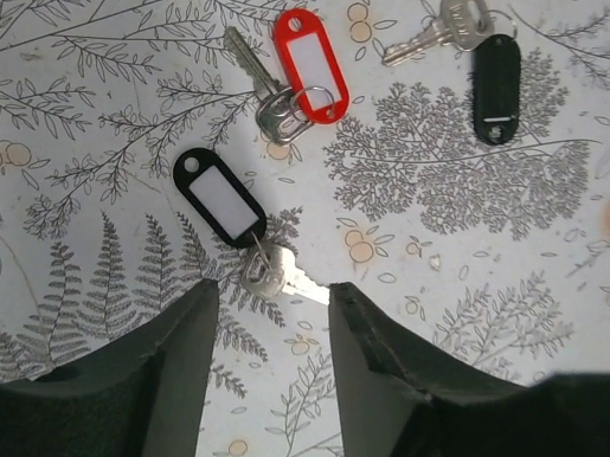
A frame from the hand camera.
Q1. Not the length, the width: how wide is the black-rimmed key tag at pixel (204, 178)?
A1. It measures about 2.2 centimetres.

